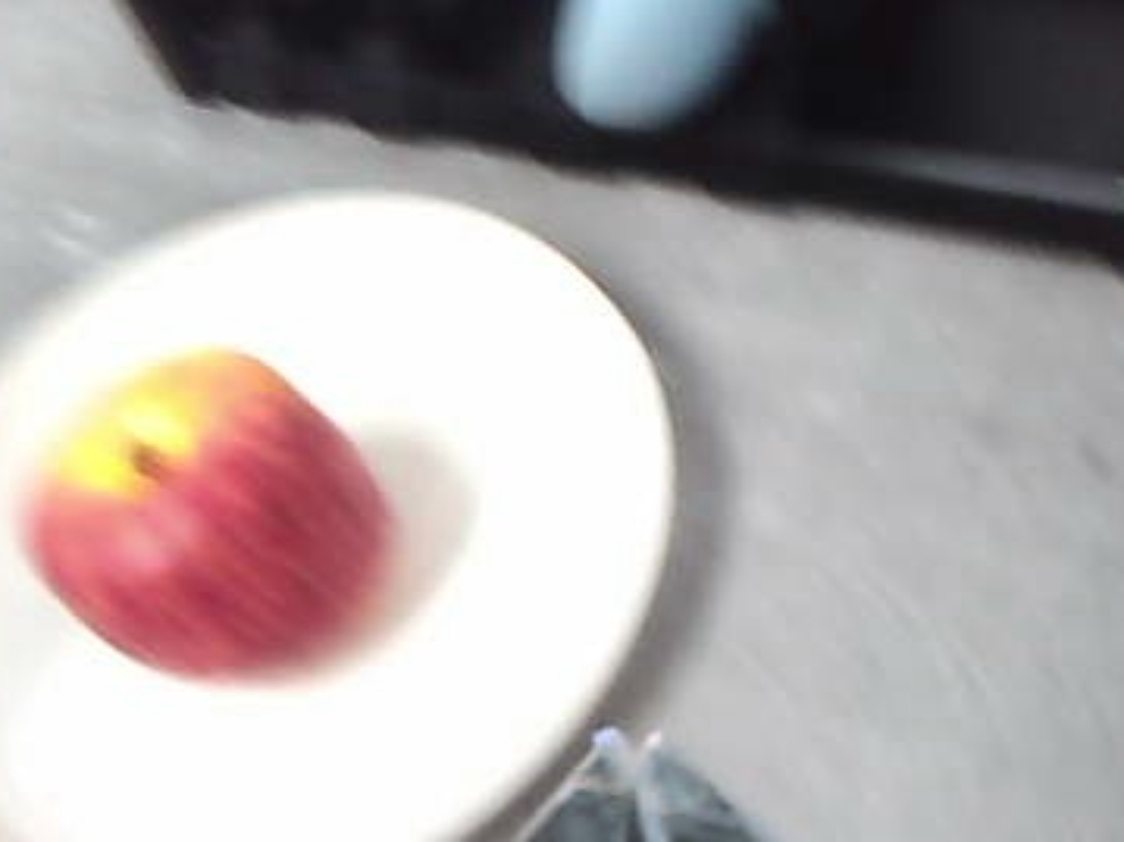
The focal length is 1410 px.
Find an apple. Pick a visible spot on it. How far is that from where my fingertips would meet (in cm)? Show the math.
Where the fingertips would meet: at (634, 784), depth ≈ 13.4 cm
Apple: at (205, 514), depth ≈ 28.3 cm
Forward = object depth - fingertip depth = 28.3 - 13.4 = 14.9 cm
Right of the fingertips ≈ -8.6 cm
Down from the fingertips ≈ -2.5 cm
Straight-line distance = √(forward² + right² + down²) = √(14.9² + (-8.6)² + (-2.5)²) = 17.4 cm
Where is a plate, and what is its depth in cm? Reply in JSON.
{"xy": [104, 799], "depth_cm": 31.7}
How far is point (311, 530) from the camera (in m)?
0.30
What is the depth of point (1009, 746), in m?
0.29
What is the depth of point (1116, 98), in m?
0.37
